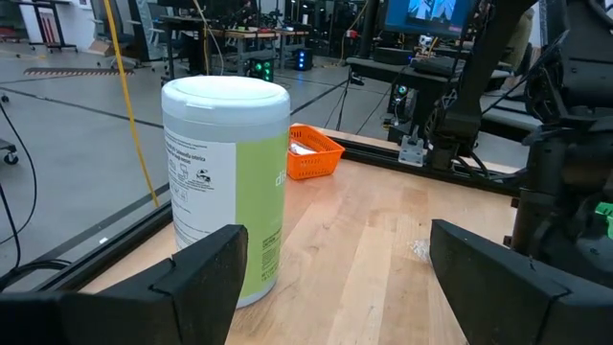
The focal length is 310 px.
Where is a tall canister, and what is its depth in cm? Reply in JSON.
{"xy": [226, 111], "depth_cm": 22.4}
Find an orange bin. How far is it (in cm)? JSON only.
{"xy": [316, 164], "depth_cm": 58.0}
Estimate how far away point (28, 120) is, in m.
2.881
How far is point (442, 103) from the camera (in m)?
0.598
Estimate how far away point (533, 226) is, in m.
0.281
